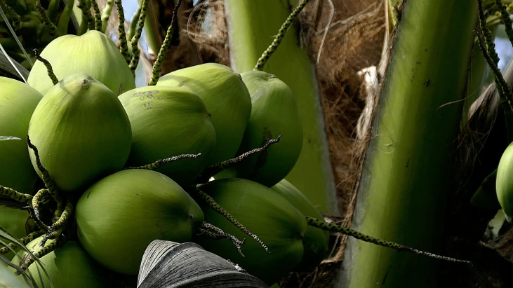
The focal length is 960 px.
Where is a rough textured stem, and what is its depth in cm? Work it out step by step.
Position in the image: (377, 240)
Opposite edges: (305, 218), (471, 264)
Span in pixels = √((471 − 305)² + (264 − 218)²) = 172 px
True span ≈ 29.3 cm
Depth = focal length × true span ÷ span in pixels = 960 × 29.3 ÷ 172 = 163.5 cm
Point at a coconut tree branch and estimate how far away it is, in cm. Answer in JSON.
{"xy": [165, 45], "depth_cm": 158.6}
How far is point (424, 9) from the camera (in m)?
2.067
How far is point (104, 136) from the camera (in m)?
1.439
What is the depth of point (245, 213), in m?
1.573
